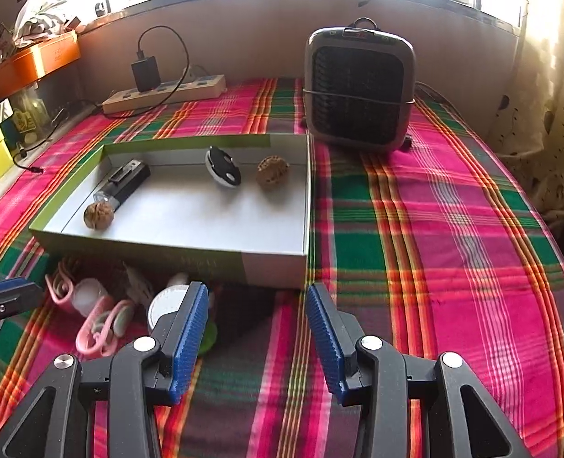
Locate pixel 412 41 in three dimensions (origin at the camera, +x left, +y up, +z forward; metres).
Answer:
(-0.277, 0.373, 0.435)

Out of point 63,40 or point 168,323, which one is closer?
point 168,323

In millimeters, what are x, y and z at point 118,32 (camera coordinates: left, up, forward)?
(357, 447, 439)

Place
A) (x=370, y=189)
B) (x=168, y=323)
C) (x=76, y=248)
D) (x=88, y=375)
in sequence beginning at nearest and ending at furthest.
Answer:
1. (x=88, y=375)
2. (x=168, y=323)
3. (x=76, y=248)
4. (x=370, y=189)

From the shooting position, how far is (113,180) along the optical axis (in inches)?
9.41

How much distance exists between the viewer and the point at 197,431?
0.118 m

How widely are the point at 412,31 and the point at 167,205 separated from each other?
55.7cm

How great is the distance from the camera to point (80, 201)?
24.6 cm

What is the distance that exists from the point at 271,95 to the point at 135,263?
1.250 ft

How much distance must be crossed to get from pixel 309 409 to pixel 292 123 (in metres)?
0.331

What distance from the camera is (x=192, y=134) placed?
351mm

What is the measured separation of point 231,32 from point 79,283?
53.3 cm

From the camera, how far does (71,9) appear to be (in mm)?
352

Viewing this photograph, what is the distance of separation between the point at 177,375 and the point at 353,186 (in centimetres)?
22.9

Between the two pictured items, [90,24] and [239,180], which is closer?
[239,180]

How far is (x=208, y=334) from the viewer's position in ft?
0.514

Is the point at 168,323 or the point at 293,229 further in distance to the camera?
the point at 293,229

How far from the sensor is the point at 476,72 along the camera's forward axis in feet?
1.473

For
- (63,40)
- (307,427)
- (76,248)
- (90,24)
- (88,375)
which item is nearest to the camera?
(88,375)

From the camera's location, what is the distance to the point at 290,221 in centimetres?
22.6

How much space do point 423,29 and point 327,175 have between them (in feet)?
1.475

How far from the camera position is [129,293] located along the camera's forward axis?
6.84 inches

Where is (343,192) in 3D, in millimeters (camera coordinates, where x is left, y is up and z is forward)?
(-57, 34, 254)
